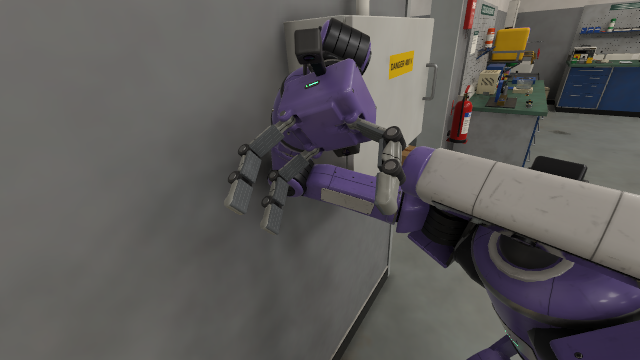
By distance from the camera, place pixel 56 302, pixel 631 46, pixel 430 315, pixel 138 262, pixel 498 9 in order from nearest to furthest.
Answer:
pixel 56 302 → pixel 138 262 → pixel 430 315 → pixel 498 9 → pixel 631 46

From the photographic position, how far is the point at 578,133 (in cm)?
409.5

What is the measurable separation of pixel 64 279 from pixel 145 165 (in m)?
0.194

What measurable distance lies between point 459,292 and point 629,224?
178.8cm

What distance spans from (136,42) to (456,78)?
261.6cm

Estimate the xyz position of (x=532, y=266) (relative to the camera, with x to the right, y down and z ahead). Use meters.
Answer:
(0.284, 0.116, 0.359)

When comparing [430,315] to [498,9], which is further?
[498,9]

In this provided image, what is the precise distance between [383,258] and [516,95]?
2514 mm

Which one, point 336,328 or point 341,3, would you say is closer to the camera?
point 341,3

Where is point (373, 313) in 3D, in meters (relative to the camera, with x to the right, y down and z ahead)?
(0.333, 0.830, 1.670)

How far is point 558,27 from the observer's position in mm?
5092

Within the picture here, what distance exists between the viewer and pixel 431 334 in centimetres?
153.2

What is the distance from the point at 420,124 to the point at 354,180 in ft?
2.104

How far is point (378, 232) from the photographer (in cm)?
154.1

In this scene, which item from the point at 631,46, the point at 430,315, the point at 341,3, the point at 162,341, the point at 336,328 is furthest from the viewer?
the point at 631,46

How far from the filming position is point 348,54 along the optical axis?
1.119 feet

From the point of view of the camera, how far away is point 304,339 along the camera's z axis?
1.064 m

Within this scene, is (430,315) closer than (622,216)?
No

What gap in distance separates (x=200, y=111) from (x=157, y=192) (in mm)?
164

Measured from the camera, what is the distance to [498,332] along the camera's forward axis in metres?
1.518

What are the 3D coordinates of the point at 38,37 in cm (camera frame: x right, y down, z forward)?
(-33.1, -16.7, 31.6)

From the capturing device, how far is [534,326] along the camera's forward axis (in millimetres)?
377

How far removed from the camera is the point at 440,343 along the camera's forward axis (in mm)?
1485
